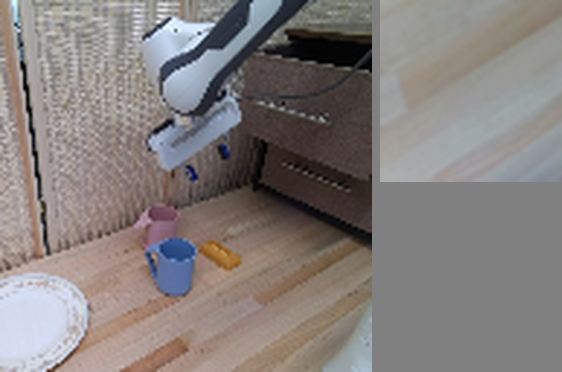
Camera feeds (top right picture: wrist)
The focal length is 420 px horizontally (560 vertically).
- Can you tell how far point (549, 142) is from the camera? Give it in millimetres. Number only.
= 476
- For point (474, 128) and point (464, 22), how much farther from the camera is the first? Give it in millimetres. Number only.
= 64
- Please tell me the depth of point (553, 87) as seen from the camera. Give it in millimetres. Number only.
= 436
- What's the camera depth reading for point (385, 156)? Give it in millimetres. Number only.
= 381
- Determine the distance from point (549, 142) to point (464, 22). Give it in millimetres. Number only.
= 181
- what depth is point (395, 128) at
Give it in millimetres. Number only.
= 372
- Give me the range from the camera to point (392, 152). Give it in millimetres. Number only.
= 382
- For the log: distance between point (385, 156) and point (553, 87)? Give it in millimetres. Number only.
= 175
